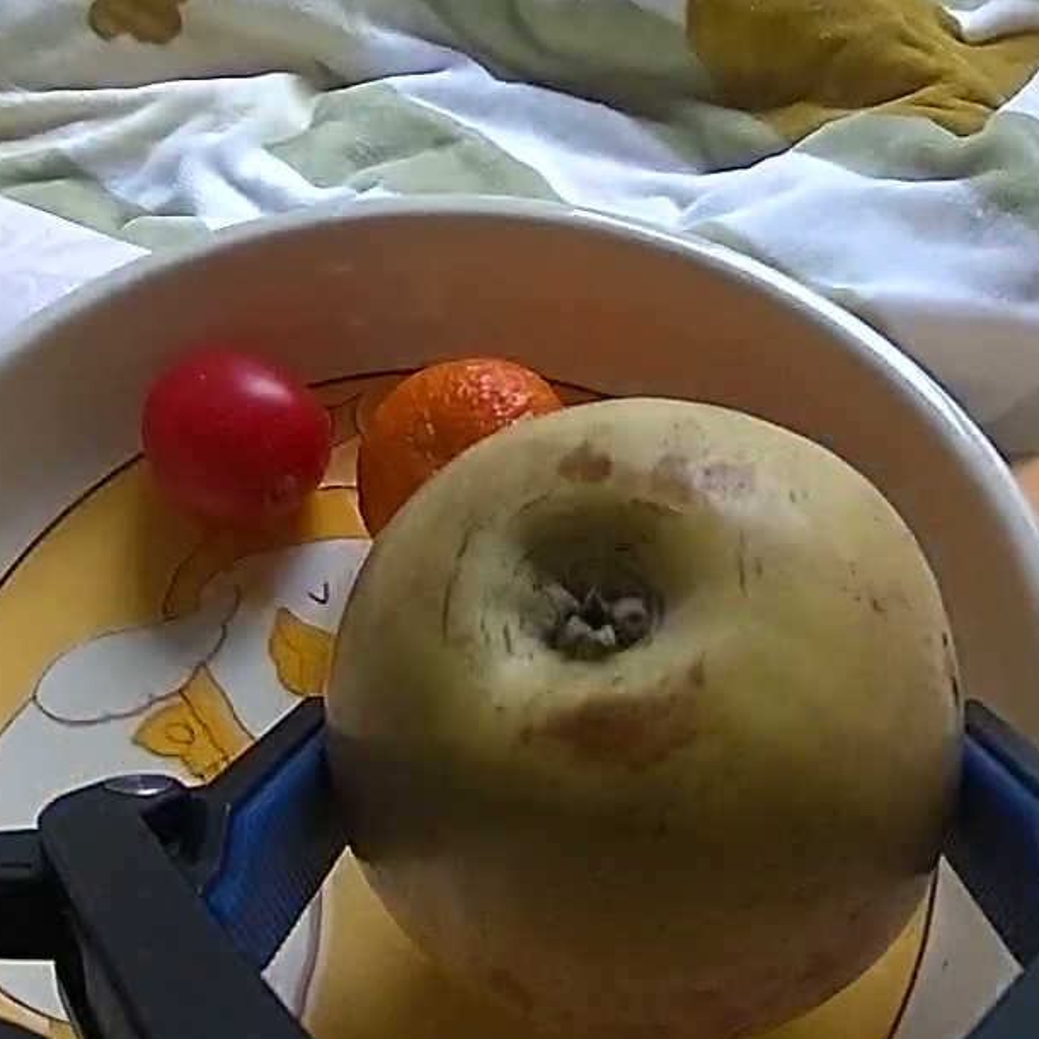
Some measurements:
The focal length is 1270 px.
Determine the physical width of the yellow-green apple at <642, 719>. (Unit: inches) roughly 2.3 in
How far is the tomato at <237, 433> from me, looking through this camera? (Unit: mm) roughly 196 mm
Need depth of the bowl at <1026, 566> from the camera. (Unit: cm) roughly 16.9 cm
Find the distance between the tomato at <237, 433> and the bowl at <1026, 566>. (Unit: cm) roughly 12.1 cm
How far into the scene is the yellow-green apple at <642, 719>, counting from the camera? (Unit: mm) roughly 97 mm
